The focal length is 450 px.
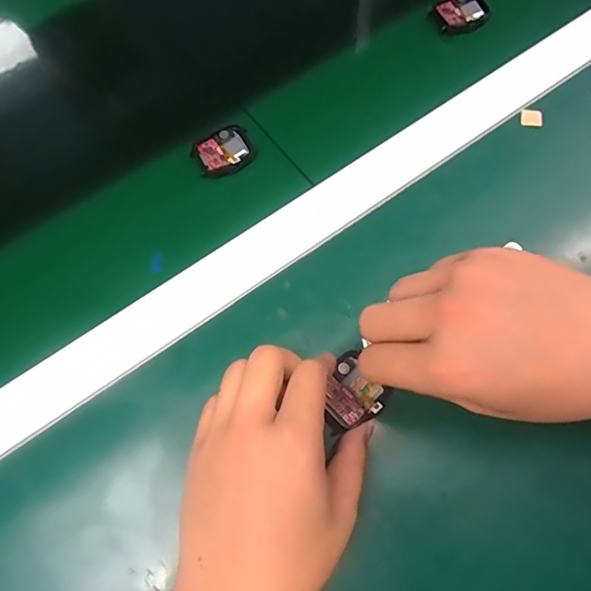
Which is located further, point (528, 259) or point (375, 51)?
point (375, 51)

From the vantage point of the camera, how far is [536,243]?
1.060 ft

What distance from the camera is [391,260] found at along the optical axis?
318mm

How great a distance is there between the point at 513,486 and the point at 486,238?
0.164m

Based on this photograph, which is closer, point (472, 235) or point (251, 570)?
point (251, 570)

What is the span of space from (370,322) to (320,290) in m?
0.082

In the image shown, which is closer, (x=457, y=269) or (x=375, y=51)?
(x=457, y=269)

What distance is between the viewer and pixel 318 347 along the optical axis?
0.983 ft

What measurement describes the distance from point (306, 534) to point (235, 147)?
276mm

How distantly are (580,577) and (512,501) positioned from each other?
0.164 feet

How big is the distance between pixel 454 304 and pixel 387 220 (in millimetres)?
138

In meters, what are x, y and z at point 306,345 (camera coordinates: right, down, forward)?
(0.007, 0.033, 0.300)

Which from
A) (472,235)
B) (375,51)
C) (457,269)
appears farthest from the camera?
(375,51)

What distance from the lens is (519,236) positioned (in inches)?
12.78

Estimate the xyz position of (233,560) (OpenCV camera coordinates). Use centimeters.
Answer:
(-2.7, 11.6, 19.9)

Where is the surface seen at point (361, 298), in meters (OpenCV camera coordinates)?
(0.045, 0.002, 0.309)

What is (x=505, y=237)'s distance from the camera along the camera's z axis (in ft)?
1.063

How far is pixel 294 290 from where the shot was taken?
31.1cm

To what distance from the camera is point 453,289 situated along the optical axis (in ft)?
0.682

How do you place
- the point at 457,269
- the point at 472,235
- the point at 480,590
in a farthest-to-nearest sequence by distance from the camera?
the point at 472,235
the point at 480,590
the point at 457,269

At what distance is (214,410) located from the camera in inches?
9.51

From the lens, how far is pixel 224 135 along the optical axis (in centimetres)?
36.1
